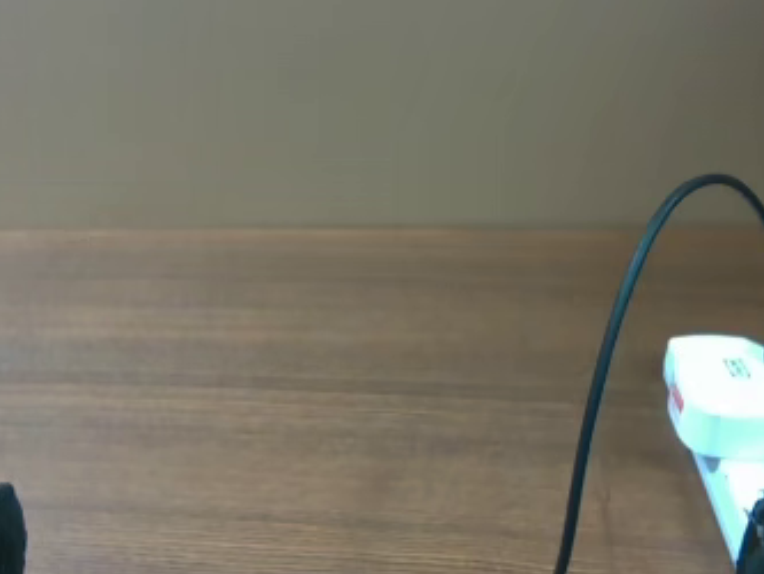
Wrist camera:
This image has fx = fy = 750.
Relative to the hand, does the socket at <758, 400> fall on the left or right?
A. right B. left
A.
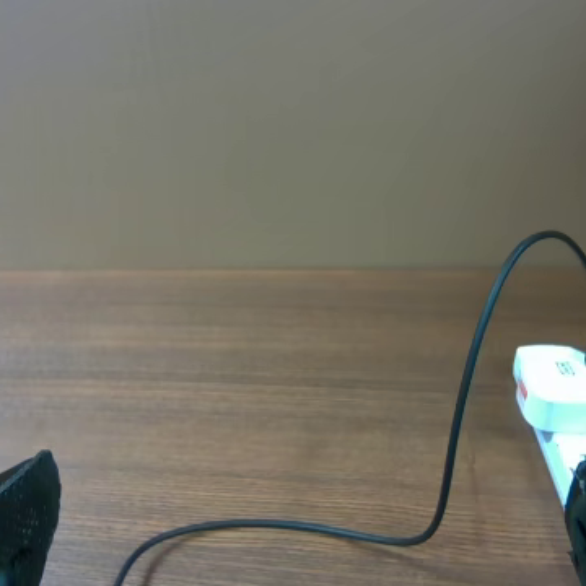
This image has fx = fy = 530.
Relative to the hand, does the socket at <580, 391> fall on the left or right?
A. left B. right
B.
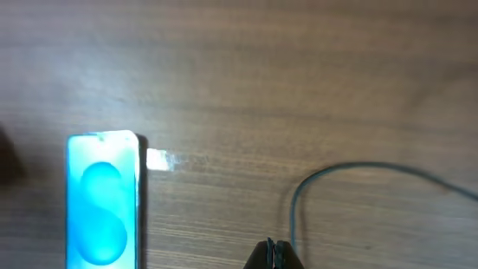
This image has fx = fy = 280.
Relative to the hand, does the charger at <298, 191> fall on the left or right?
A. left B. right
B.
